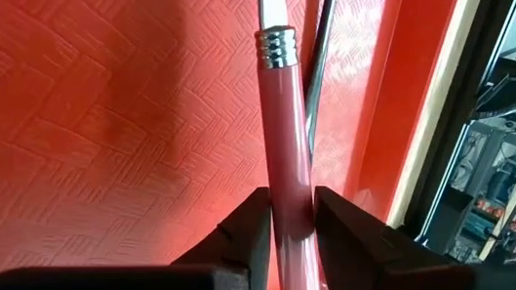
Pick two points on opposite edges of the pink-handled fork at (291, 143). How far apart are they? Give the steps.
True span ≈ 1.2 cm
Endpoints: (265, 146), (307, 142)
Span in pixels = √((307 − 265)² + (146 − 142)²) = 42 px
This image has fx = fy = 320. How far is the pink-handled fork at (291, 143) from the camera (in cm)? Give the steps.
Distance = focal length × true span / span in pixels = 320 × 1.2 / 42 = 9.1 cm
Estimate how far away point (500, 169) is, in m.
2.807
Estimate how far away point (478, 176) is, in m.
2.828
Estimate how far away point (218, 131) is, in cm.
11.0
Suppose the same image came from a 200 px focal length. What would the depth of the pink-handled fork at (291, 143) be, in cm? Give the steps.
Distance = focal length × true span / span in pixels = 200 × 1.2 / 42 = 5.7 cm
